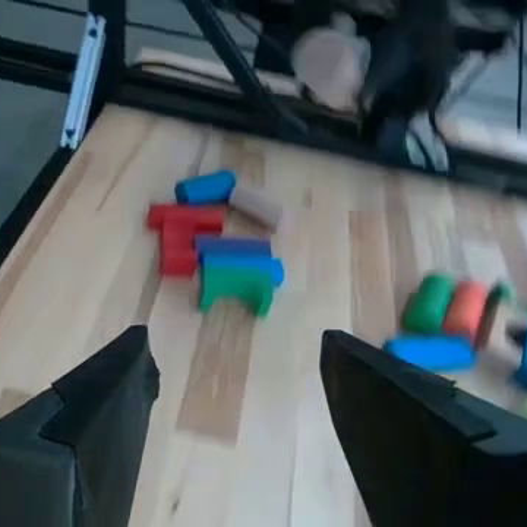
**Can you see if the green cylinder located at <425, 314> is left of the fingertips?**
Nope.

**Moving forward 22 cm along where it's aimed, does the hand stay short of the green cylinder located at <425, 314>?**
Yep.

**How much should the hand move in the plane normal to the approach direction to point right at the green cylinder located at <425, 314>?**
Right: 19.1 cm; down: 13.4 cm.

